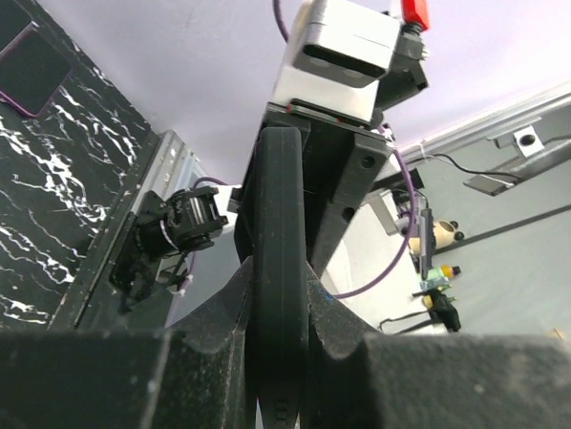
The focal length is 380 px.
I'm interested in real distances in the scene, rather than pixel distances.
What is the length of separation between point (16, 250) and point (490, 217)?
3.188m

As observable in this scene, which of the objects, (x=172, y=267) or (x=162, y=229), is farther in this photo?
(x=172, y=267)

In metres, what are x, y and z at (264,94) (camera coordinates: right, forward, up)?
(-0.042, 0.727, 0.233)

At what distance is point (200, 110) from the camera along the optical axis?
0.752m

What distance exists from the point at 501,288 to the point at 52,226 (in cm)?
282.8

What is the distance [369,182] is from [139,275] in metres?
0.444

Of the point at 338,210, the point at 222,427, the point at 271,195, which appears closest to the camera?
the point at 222,427

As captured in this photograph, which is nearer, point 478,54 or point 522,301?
point 478,54

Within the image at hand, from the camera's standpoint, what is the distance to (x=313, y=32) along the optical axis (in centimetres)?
16.7

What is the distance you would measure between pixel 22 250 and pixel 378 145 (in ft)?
1.364

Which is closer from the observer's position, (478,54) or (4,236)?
(4,236)

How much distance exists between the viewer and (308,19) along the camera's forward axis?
17.1 centimetres

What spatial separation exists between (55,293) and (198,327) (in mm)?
442

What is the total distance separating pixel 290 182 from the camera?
0.101m

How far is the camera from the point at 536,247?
2.646 m

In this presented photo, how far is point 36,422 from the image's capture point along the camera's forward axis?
29 mm

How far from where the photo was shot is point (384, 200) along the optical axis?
916 mm

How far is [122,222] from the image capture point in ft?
1.879

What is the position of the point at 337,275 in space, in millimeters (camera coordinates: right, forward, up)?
(177, 1277, -209)

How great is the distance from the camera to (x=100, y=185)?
1.839 feet

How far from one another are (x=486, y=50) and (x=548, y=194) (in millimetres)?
2722

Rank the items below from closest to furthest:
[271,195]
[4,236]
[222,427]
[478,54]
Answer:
1. [222,427]
2. [271,195]
3. [4,236]
4. [478,54]

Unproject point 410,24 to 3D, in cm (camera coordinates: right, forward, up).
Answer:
(6.0, 18.1, 9.2)
